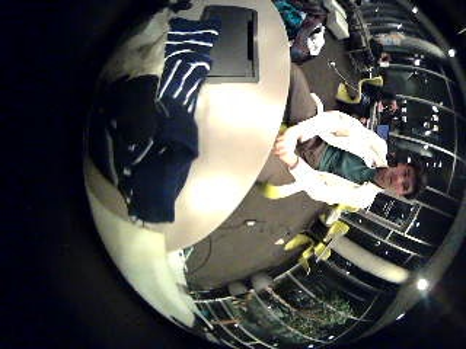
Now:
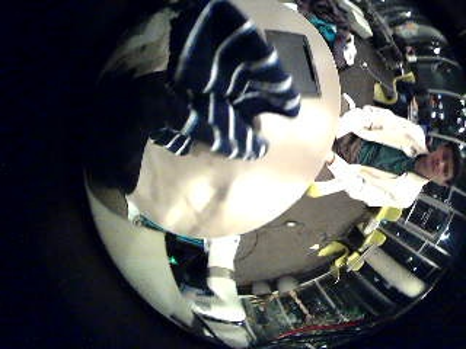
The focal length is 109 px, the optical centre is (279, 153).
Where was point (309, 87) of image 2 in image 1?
[241, 70]
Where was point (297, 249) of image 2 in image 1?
[263, 246]
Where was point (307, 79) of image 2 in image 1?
[245, 58]
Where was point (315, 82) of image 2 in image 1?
[252, 62]
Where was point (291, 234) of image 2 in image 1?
[254, 233]
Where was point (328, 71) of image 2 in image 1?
[276, 53]
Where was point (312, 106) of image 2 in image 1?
[243, 95]
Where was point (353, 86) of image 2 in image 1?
[317, 83]
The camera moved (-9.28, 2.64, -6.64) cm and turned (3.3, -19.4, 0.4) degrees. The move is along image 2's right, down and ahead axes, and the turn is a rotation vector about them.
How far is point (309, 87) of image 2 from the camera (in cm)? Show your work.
Match in image 1: (241, 70)
Lens distortion: too large to triangulate
Depth by eye ~ 26.4 cm
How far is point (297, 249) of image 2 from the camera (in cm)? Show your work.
Match in image 1: (263, 246)
Lens distortion: too large to triangulate
Depth by eye ~ 147.7 cm
